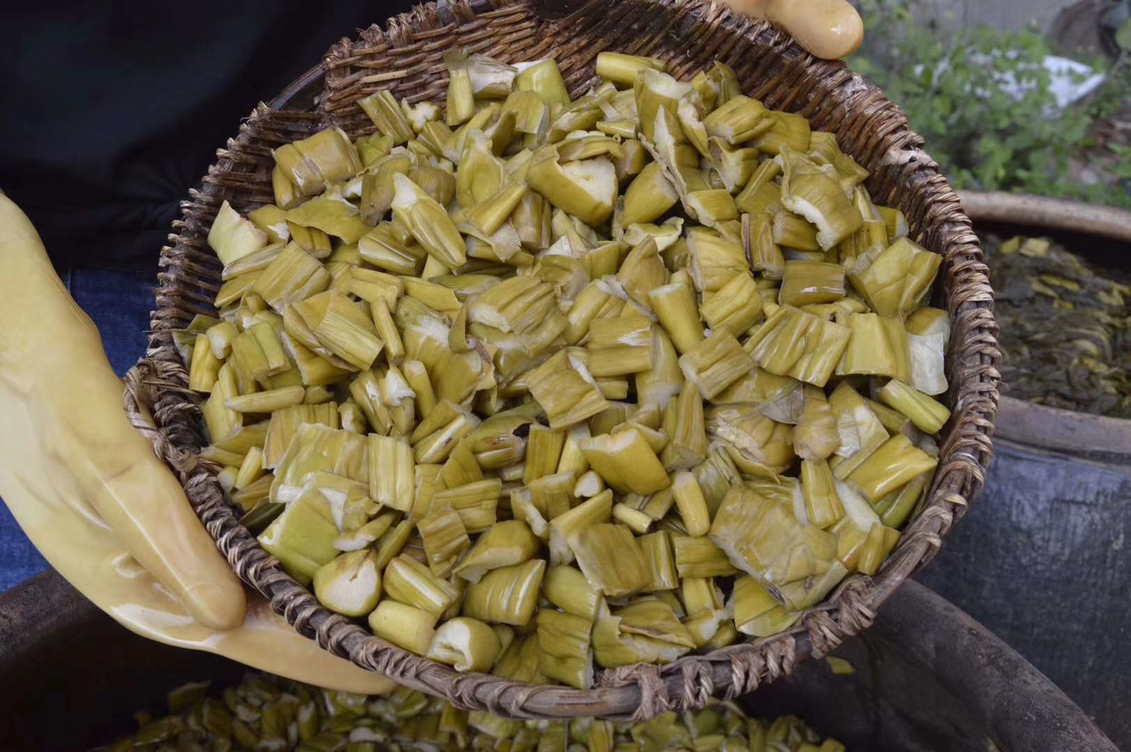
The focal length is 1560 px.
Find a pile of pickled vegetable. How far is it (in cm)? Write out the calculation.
Location: (570, 370)
Endpoints: (191, 370), (944, 376)
Span in the image = √((944 − 191)² + (376 − 370)²) = 753 px
Real span ≈ 30.0 cm
Depth = focal length × real span ÷ span in the image = 1560 × 30.0 ÷ 753 = 62.2 cm
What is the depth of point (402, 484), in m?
0.599
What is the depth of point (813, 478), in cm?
59.2
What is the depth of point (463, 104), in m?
0.705
